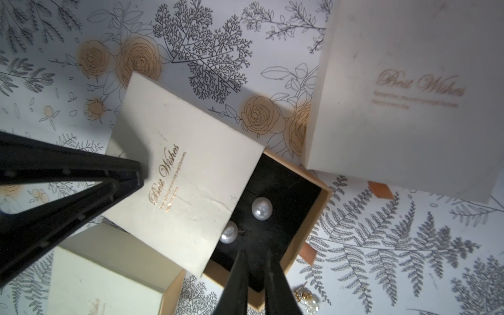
so where's the pearly round earring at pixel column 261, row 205 relative to the camera? x, y, z please, in meters, axes x right, y up, z backward. 0.005, -0.029, -0.118
